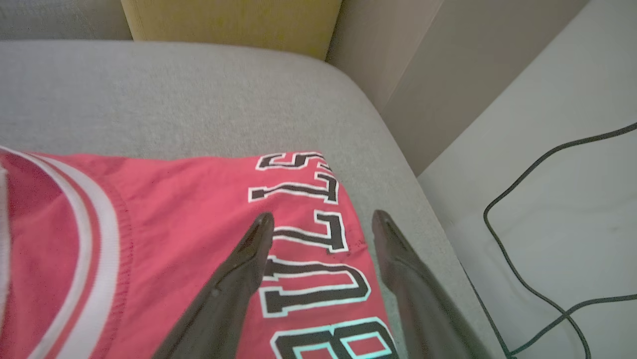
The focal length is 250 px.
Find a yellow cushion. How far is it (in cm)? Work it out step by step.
Position in the image: (288, 25)
Endpoints: (131, 29), (333, 29)
Span in the image = 333 - 131 = 202 px
Physical span ≈ 29.0 cm
Distance from the camera = focal length · physical span / span in the image = 250 · 29.0 / 202 = 35.9 cm
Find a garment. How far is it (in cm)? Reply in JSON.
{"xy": [122, 227], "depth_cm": 13.1}
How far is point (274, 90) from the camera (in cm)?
26.1
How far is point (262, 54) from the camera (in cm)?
30.6
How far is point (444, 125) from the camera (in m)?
0.42
